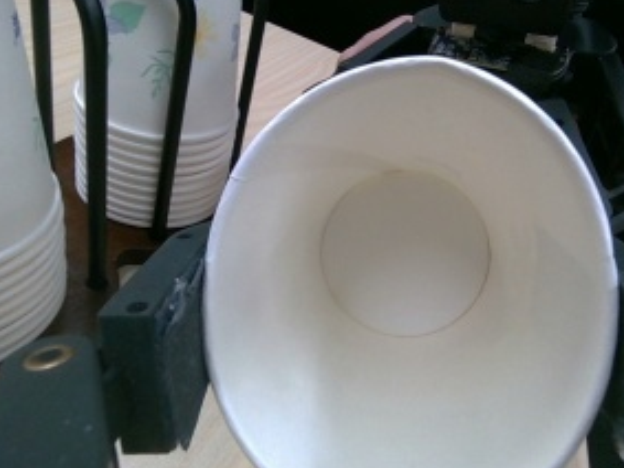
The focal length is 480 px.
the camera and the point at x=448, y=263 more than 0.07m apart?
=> yes
